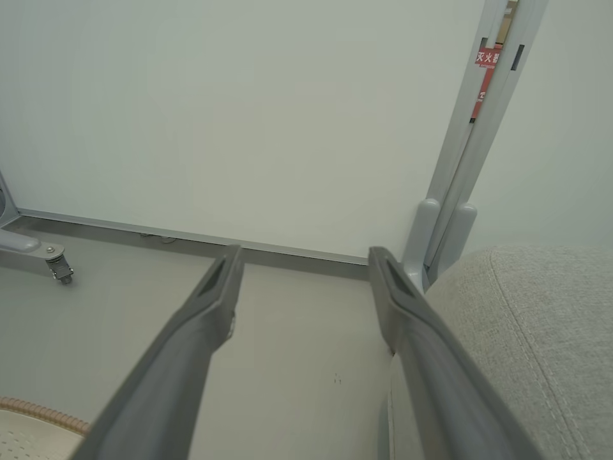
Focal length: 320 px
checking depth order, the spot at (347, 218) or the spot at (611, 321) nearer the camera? the spot at (611, 321)
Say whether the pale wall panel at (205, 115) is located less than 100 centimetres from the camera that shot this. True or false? true
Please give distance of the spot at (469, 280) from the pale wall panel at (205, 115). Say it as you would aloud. forty-nine centimetres
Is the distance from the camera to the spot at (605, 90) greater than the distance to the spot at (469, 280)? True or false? true
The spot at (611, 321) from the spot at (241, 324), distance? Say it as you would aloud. fifty-three centimetres
